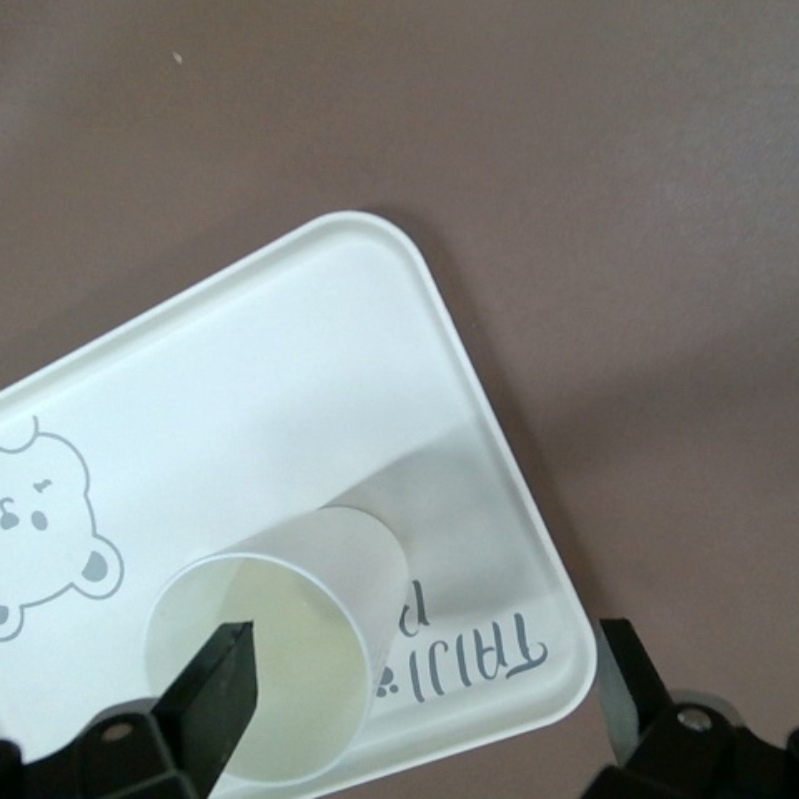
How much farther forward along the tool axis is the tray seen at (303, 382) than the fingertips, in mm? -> Approx. 107 millimeters.
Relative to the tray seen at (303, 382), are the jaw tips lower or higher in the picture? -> In the picture, the jaw tips appear lower than the tray seen at (303, 382).
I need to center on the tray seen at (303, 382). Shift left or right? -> I'd say left.
